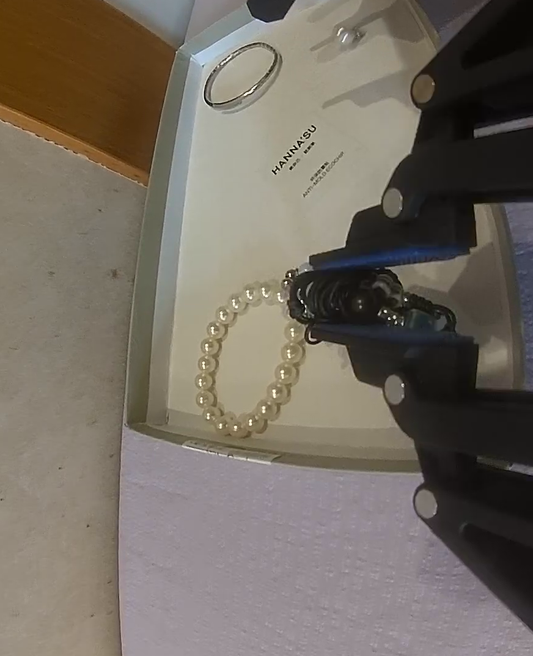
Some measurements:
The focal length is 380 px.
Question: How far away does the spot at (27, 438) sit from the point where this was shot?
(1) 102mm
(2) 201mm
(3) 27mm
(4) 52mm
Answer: (2)

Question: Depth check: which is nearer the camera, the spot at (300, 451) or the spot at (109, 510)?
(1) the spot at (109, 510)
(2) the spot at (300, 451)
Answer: (2)

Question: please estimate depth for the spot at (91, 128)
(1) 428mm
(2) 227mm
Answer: (2)

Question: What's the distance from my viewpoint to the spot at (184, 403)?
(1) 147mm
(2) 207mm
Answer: (2)

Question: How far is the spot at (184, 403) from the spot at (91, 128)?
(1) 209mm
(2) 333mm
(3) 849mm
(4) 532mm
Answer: (1)

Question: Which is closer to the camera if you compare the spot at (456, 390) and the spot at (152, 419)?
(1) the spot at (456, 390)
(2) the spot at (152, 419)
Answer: (1)

